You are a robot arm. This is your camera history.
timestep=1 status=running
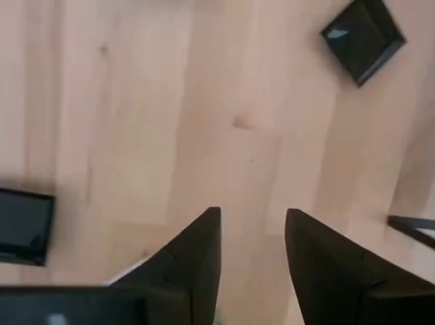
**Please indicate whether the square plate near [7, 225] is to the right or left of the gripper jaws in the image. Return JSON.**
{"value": "left"}

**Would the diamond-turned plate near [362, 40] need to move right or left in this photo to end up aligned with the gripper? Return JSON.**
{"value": "left"}

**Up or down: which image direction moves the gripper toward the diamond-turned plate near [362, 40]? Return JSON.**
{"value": "up"}

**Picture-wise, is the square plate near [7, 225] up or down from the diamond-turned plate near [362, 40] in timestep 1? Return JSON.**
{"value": "down"}

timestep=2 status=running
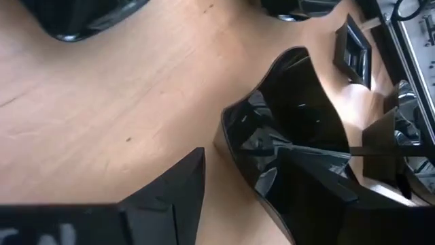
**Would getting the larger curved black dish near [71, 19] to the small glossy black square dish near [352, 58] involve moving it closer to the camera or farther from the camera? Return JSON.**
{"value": "farther"}

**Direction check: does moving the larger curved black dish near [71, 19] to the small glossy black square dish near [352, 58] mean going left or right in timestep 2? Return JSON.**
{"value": "right"}

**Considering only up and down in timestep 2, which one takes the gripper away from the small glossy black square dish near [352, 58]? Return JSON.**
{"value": "down"}

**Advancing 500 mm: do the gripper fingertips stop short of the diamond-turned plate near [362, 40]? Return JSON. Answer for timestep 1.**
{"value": false}

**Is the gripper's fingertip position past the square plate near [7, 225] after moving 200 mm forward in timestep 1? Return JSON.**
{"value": true}

